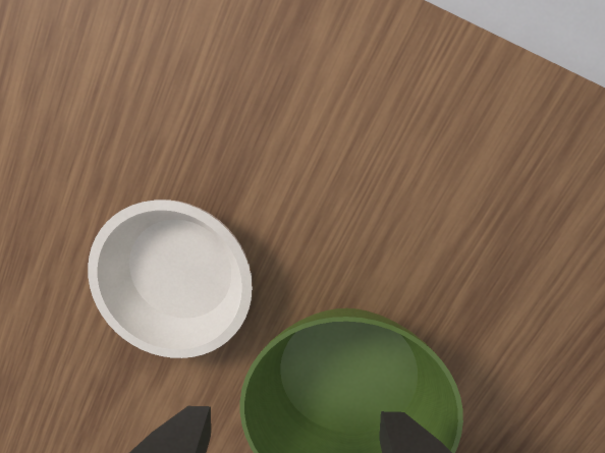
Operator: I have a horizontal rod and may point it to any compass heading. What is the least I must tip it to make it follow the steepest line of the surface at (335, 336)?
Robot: 0°
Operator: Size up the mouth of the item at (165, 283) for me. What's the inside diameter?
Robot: 4.9 cm
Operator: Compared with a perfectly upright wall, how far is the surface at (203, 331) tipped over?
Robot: 31°
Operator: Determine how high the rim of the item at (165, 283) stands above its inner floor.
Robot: 1.1 cm
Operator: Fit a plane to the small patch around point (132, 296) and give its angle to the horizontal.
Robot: 51°
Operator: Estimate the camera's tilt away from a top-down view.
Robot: 17°
